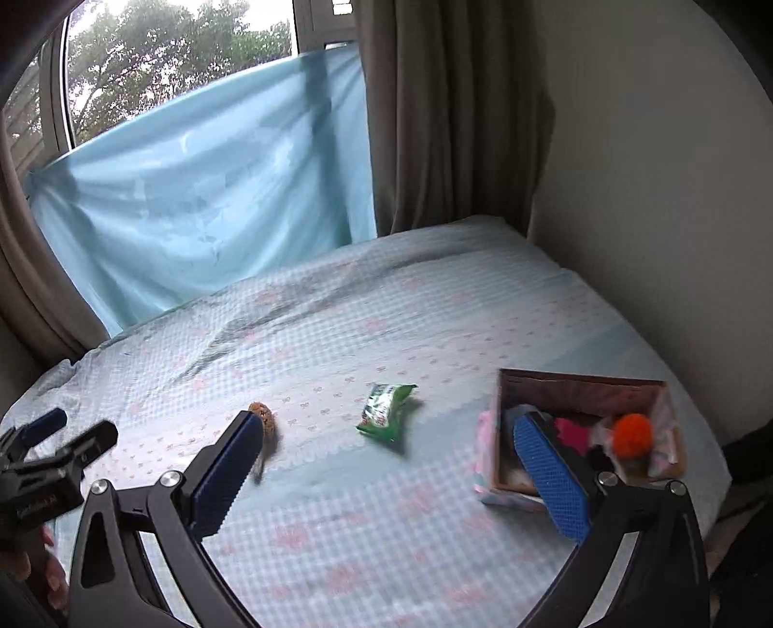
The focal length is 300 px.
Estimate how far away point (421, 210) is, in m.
0.829
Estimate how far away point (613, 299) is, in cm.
67.8
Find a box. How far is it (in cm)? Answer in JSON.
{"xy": [610, 397], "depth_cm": 36.4}
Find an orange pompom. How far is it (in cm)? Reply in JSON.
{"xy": [632, 430], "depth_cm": 30.9}
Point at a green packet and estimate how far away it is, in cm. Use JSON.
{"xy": [379, 421], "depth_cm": 41.9}
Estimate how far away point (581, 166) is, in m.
0.620
